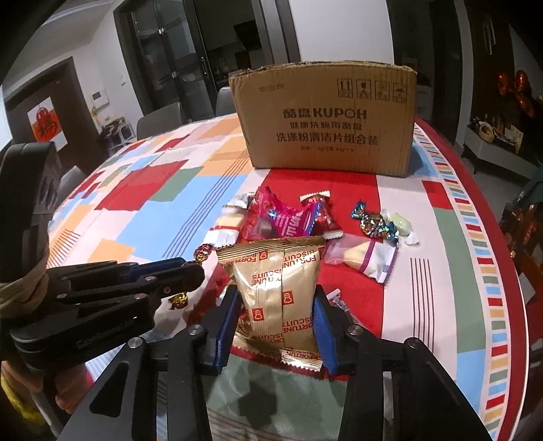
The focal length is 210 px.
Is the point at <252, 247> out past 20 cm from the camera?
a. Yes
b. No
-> b.
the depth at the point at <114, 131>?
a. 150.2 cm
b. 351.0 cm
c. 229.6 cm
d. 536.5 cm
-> a.
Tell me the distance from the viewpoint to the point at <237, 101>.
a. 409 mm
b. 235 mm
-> b.
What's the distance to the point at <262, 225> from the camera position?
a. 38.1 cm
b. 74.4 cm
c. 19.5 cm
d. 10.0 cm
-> c.
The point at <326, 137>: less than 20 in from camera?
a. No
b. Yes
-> b.
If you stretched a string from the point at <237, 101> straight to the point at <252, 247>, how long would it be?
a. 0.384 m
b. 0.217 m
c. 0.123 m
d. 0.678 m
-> b.
